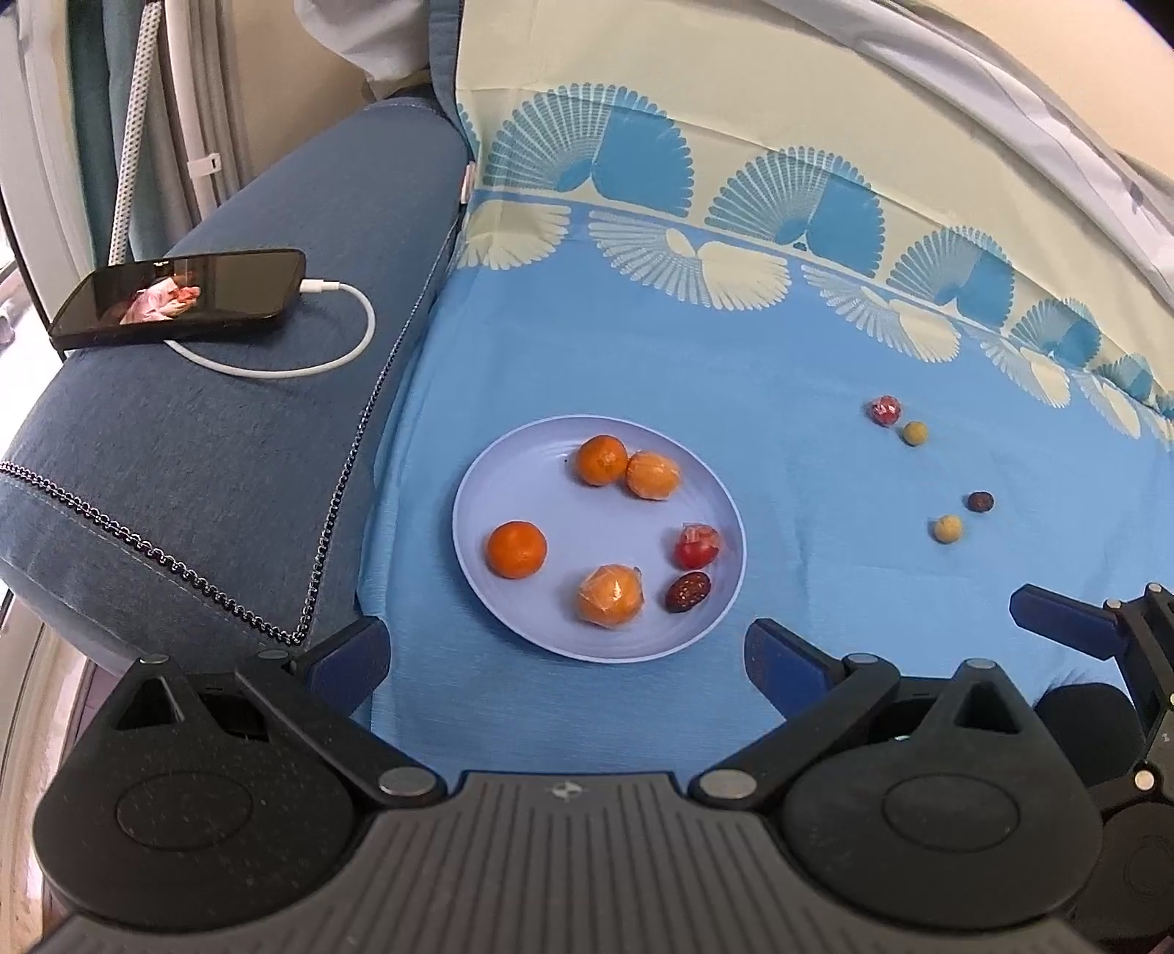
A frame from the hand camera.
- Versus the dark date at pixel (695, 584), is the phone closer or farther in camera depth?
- Closer.
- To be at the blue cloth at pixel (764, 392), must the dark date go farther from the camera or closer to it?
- Farther.
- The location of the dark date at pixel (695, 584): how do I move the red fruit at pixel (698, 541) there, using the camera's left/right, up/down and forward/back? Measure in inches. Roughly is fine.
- Left 0 inches, down 1 inch, back 1 inch.
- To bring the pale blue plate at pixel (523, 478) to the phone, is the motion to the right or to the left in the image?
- Left.
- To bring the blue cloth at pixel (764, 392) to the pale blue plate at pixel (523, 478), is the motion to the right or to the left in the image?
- Left.
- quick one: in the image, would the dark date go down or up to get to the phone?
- Up.
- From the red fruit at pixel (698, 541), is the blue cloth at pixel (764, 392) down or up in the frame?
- Up.
